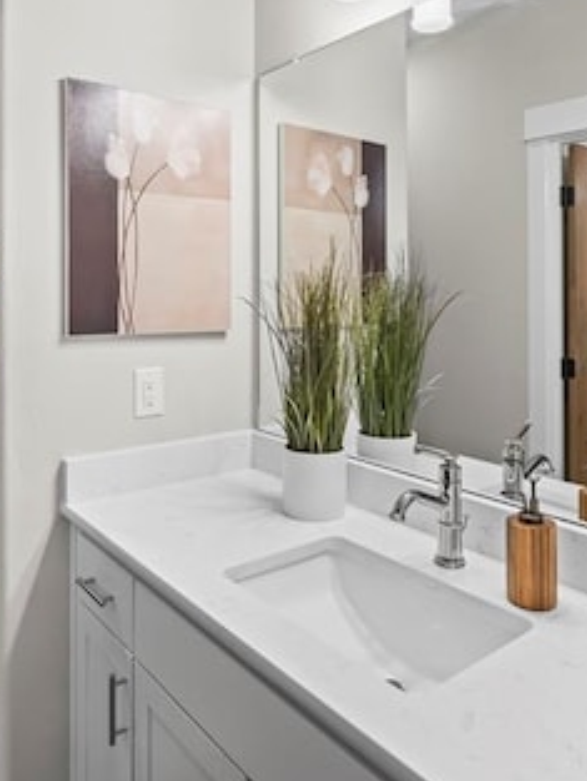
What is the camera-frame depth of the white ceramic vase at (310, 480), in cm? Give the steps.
Opposite edges: (313, 453), (313, 522)
True span across the line of sight ≈ 14.9 cm
Span in the image = 522 − 453 = 69 px
Focal length ≈ 680 px
Distance from the camera = focal length × true span ÷ span in the image = 680 × 14.9 ÷ 69 = 146.8 cm
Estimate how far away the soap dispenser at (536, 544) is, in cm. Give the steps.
Opposite edges: (532, 475), (532, 612)
True span across the line of sight ≈ 21.0 cm
Span in the image = 612 − 475 = 137 px
Distance from the camera = focal length × true span ÷ span in the image = 680 × 21.0 ÷ 137 = 104.2 cm
